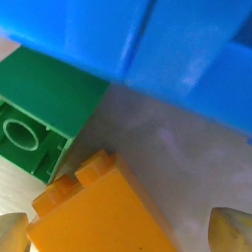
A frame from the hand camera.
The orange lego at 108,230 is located 1.4 cm from the end effector's fingertips.
